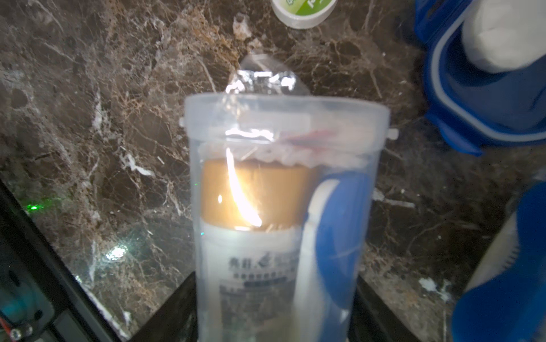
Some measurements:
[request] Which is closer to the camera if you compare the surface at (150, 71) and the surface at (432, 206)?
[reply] The surface at (432, 206).
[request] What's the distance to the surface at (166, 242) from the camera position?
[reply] Approximately 0.149 m.
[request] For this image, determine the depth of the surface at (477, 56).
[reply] Approximately 0.101 m.
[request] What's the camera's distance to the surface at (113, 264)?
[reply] Approximately 0.158 m.
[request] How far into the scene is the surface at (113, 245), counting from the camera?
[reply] Approximately 0.157 m.
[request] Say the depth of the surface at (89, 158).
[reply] Approximately 0.155 m.
